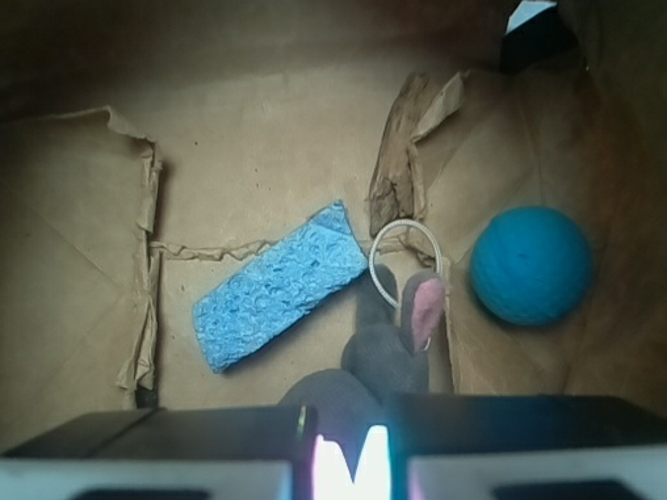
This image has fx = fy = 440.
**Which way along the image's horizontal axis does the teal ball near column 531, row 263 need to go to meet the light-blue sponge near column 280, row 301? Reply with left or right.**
Left.

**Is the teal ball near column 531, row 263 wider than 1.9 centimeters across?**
Yep.

